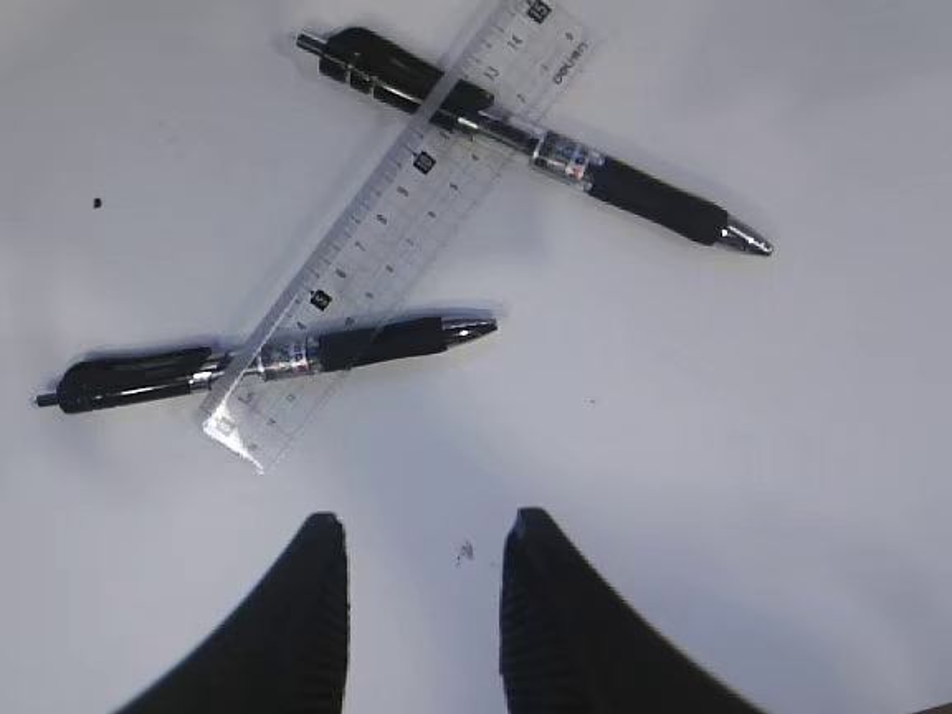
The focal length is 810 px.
- Give the along-axis distance from the fingertip plane to the ruler near column 524, row 53. Reply in plain English.
- 13.6 centimetres along the approach axis.
- Give the along-axis distance from the fingertip plane to the pen near column 359, row 58. Reply in plain English.
- 14.3 centimetres along the approach axis.
- Is the pen near column 359, row 58 left or right of the robot hand? Reply in plain English.
- Pretty sure it's left.
- Compute the lateral displacement of the ruler near column 524, row 53 from the center of the fingertips. Reply in plain English.
- Maybe 3.2 centimetres to the right.
- In the wrist-mounted camera's picture, how far above or below the tool's aim does the ruler near column 524, row 53 appear? Reply in plain English.
- Looks like 5.8 centimetres up.
